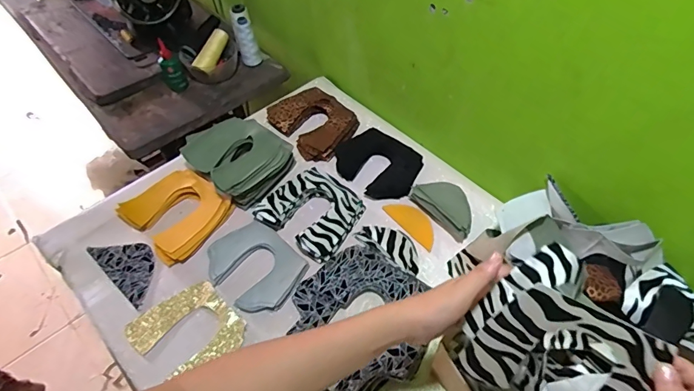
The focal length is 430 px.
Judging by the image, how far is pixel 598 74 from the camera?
0.480m

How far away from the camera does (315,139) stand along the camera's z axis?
83.0cm

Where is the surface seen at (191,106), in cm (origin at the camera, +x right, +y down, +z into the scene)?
(-34.0, -20.0, 97.2)

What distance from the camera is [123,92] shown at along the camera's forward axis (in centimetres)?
97.4

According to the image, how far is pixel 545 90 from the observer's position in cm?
55.0

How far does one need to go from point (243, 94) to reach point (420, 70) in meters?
0.439

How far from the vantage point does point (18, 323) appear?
1.427 meters

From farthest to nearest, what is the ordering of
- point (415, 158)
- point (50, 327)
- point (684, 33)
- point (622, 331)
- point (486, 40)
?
point (50, 327)
point (415, 158)
point (486, 40)
point (684, 33)
point (622, 331)

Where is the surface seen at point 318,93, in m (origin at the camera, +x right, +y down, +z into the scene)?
(-0.057, -0.213, 0.886)

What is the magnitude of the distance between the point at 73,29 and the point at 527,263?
118.9 cm

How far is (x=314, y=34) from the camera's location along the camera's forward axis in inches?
37.32

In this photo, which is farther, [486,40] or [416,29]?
[416,29]

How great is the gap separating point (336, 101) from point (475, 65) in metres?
0.334

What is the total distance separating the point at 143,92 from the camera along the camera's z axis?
3.238ft

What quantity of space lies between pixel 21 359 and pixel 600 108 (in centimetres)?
164.1

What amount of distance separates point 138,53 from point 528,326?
1.031 m

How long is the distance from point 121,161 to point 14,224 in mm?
455

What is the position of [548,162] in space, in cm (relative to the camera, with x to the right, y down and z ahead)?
(30.5, -5.0, 61.3)

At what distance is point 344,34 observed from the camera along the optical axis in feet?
2.784

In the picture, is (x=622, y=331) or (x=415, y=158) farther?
(x=415, y=158)

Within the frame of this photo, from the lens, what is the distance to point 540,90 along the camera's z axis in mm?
556

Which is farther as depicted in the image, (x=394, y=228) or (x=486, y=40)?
(x=394, y=228)

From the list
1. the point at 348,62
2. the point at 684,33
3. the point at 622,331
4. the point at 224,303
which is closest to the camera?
the point at 622,331
